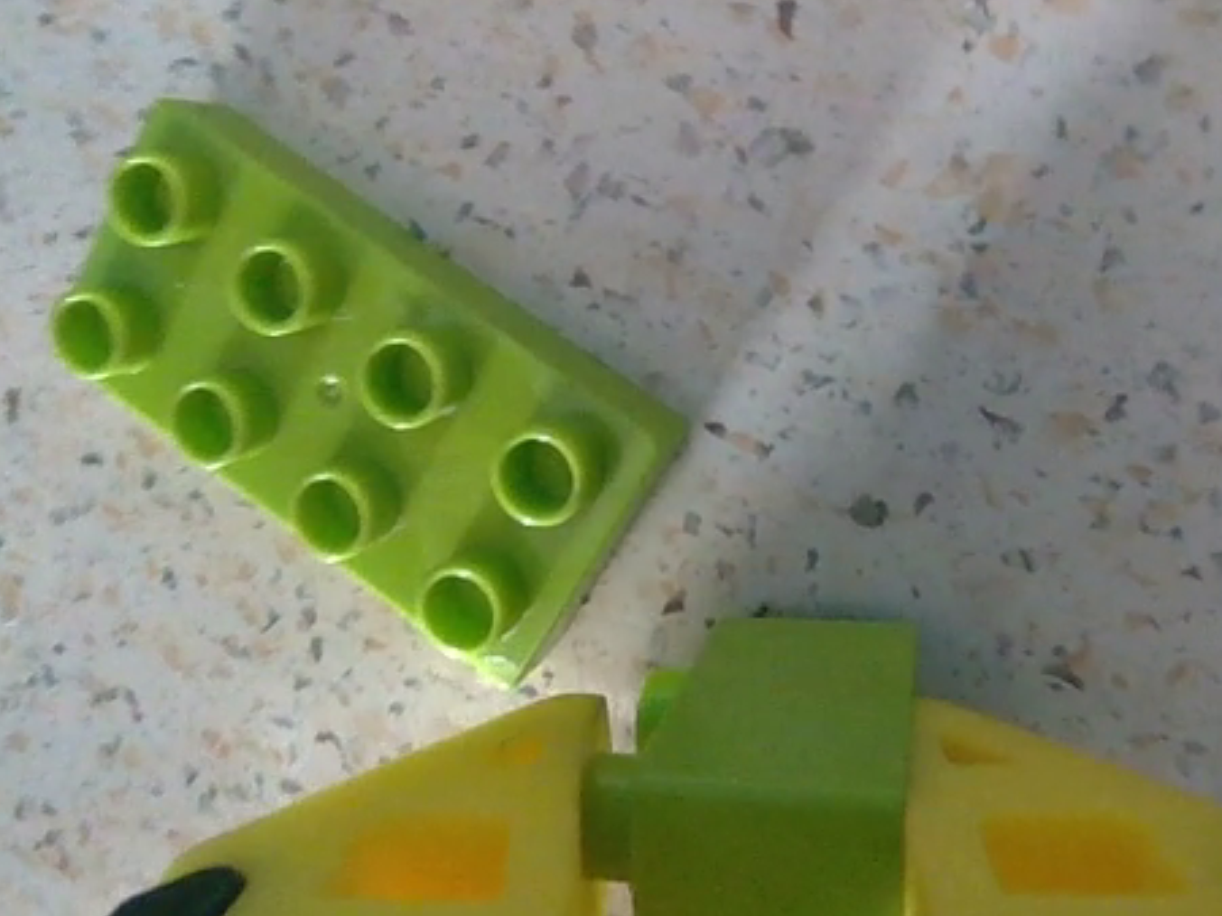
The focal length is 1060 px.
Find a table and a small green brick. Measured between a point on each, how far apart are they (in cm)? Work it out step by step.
Table: pixel (1161, 109), depth ≈ 9.4 cm
Small green brick: pixel (781, 708), depth ≈ 8.5 cm
Offset in the image plane ≈ 6.1 cm
Depth offset = 9.4 - 8.5 = 0.9 cm
Straight-line distance = √(offset in the image plane² + depth offset²) = √(6.1² + 0.9²) = 6.2 cm
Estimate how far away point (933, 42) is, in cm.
9.7
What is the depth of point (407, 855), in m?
0.07
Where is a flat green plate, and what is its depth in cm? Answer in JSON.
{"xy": [361, 383], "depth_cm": 10.0}
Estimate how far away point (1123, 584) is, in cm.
10.0
